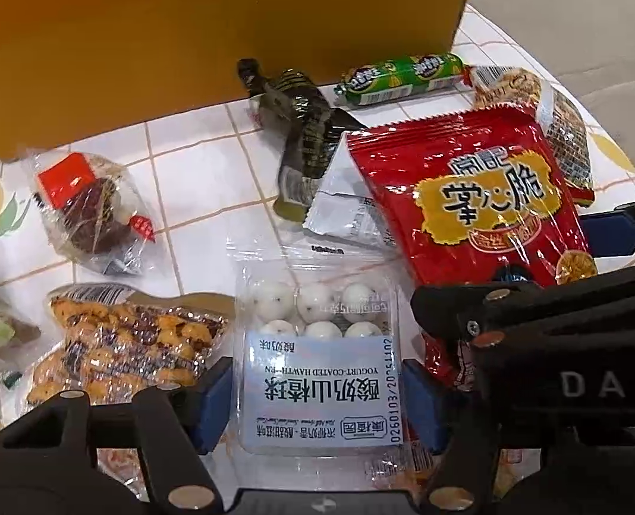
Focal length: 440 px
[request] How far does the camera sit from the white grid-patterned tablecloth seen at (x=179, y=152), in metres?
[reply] 0.224 m.
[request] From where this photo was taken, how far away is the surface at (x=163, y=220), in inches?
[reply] 8.0 in.
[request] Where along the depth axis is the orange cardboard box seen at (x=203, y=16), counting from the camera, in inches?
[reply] 7.3 in.
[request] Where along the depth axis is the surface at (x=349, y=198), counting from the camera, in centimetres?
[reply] 17.5 cm.
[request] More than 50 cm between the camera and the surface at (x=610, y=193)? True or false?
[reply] False.
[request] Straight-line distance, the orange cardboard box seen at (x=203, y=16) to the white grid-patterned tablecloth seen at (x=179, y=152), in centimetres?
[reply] 7.3 cm.
